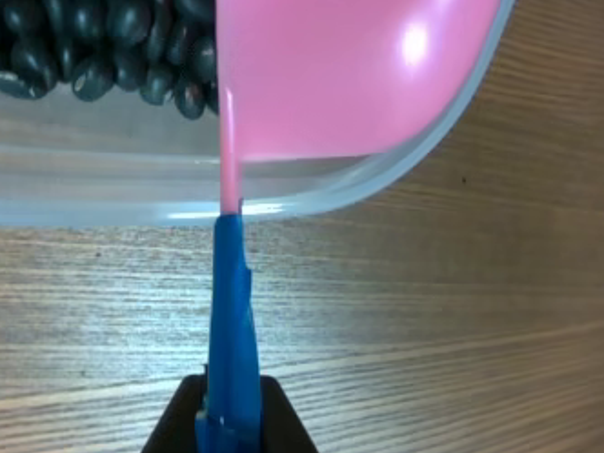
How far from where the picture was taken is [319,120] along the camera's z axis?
0.309 feet

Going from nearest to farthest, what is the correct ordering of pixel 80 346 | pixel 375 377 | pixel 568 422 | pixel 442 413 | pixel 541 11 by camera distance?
pixel 80 346, pixel 541 11, pixel 375 377, pixel 442 413, pixel 568 422

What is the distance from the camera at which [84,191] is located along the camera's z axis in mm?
88

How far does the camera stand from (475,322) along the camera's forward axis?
1.030 feet

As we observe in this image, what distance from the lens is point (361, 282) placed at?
25.1 cm

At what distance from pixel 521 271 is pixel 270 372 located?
0.480 feet

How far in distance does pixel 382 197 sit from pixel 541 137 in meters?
0.088

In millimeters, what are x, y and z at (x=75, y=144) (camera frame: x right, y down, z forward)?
(-62, -22, 155)

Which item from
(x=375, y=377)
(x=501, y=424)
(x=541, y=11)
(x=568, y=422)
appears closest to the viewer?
(x=541, y=11)

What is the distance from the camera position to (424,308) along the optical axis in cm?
28.4

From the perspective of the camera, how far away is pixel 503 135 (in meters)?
0.258

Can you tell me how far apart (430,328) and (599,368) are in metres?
0.194

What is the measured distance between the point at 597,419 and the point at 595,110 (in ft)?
0.900

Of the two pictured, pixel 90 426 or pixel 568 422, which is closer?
pixel 90 426

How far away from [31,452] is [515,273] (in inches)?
9.30

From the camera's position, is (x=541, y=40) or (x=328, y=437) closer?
(x=541, y=40)

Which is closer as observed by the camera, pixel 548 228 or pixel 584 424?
pixel 548 228

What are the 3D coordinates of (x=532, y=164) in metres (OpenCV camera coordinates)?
(0.103, -0.028, 0.278)

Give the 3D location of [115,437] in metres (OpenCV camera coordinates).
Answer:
(-0.069, 0.078, 0.215)

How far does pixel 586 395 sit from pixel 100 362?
35.9 cm

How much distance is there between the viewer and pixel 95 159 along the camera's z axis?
0.093 meters

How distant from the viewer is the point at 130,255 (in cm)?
18.4

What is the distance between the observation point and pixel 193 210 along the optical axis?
0.100m
